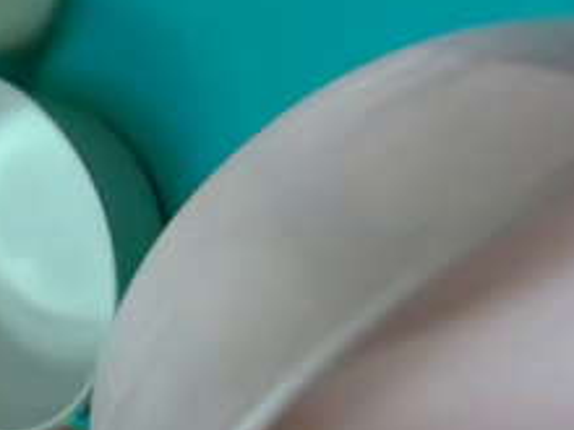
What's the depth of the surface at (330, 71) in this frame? 249 millimetres
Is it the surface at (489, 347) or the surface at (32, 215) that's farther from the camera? the surface at (32, 215)
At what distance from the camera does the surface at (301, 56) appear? 253 millimetres
